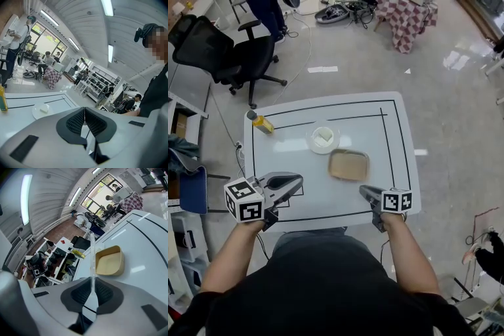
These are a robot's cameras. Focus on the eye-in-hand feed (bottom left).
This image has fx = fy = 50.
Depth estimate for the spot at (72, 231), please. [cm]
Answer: That's 336.9 cm.
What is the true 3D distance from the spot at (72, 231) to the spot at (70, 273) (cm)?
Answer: Roughly 293.8 cm in a straight line.
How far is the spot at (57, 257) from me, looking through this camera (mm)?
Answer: The camera is 1587 mm from the spot at (57, 257).
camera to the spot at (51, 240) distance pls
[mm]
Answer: About 2417 mm from the camera.
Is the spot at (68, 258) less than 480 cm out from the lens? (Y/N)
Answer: Y
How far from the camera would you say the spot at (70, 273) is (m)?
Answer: It's roughly 1.239 m from the lens.
